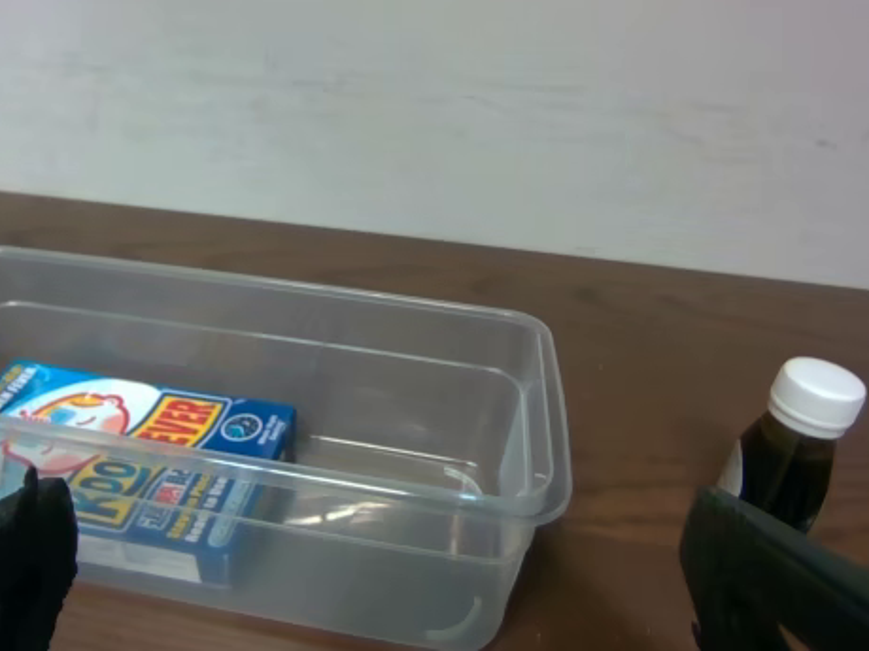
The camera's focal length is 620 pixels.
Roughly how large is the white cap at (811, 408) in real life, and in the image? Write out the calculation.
Physical span ≈ 3.2 cm
Endpoints: (799, 432), (833, 365)
Span in the image = √((833 - 799)² + (432 - 365)²) = 75 px
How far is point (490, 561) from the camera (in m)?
0.213
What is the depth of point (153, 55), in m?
0.577
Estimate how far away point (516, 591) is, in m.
0.279
